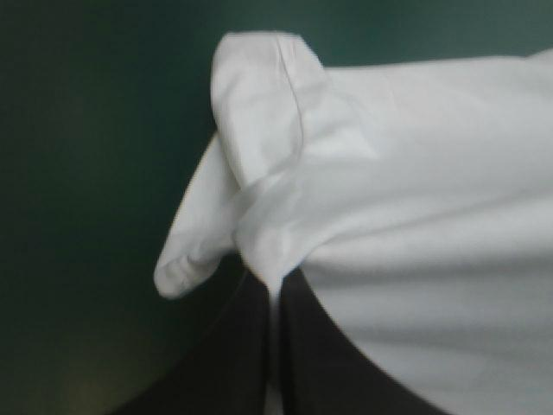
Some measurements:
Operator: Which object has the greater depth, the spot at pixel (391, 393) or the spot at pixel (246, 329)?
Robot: the spot at pixel (246, 329)
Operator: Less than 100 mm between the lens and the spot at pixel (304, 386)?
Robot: yes
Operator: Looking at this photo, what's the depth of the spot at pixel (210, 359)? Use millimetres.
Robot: 74 mm
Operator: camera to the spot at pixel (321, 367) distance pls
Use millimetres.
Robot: 71 mm
